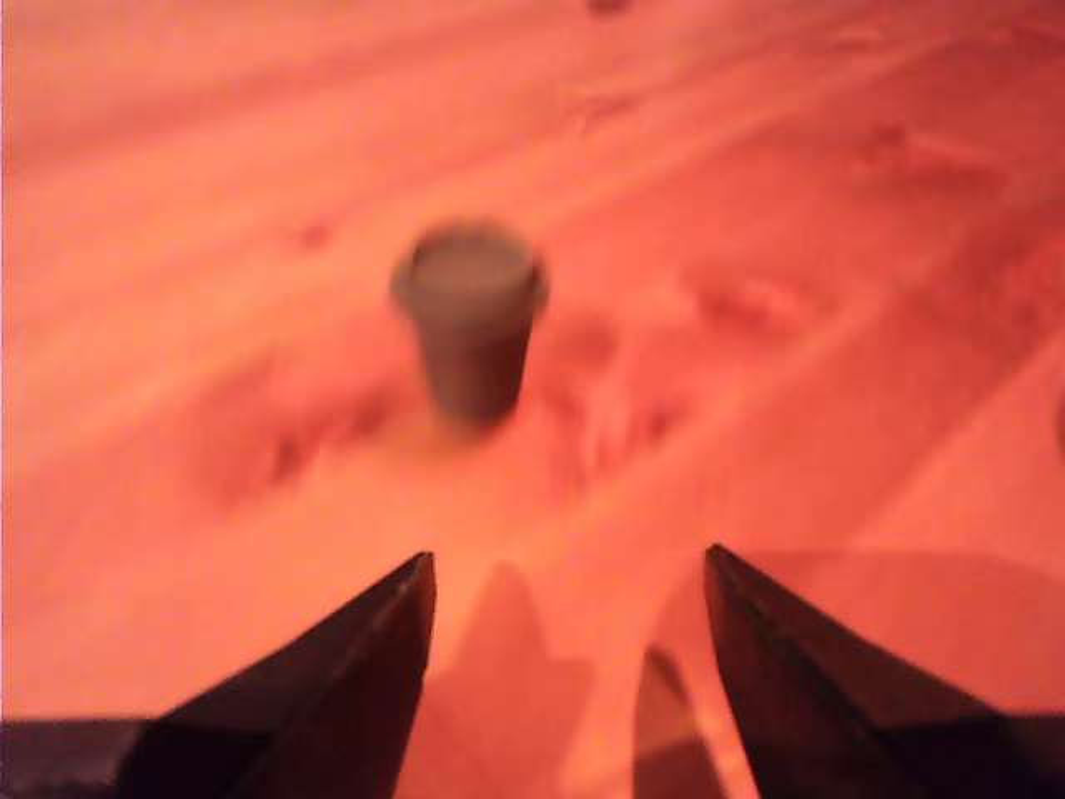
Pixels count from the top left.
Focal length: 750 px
A gripper closing on the coffee capsule needs an opening of about 1.2 inches.
Given the table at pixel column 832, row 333 and the coffee capsule, the farther one from the lens is the table.
The longest measurement of the coffee capsule is around 1.8 inches.
The direct distance between the table and the coffee capsule at pixel column 473, row 318 works out to 4.4 inches.
